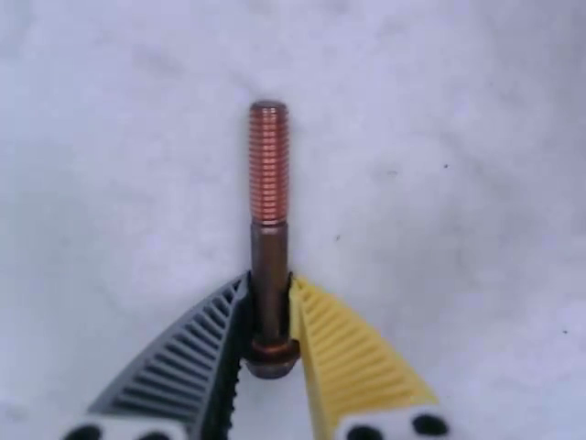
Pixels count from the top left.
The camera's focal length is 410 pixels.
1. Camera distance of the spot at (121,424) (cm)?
In camera coordinates, the spot at (121,424) has a depth of 7.4cm.
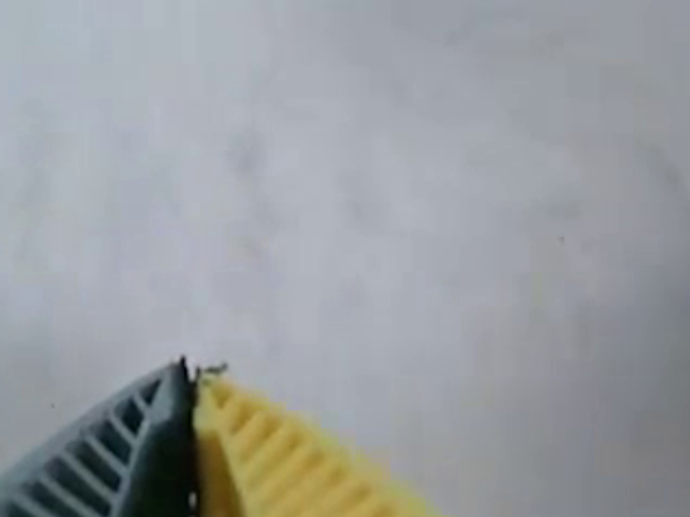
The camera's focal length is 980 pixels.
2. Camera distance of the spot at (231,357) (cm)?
In camera coordinates, the spot at (231,357) has a depth of 17.4cm.
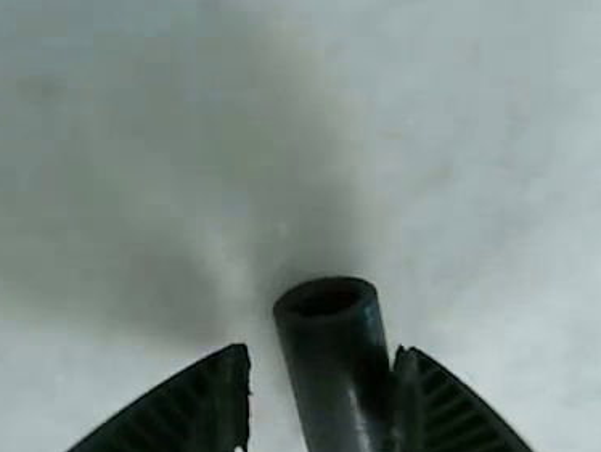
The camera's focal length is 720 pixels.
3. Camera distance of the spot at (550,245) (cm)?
In camera coordinates, the spot at (550,245) has a depth of 15.2cm.
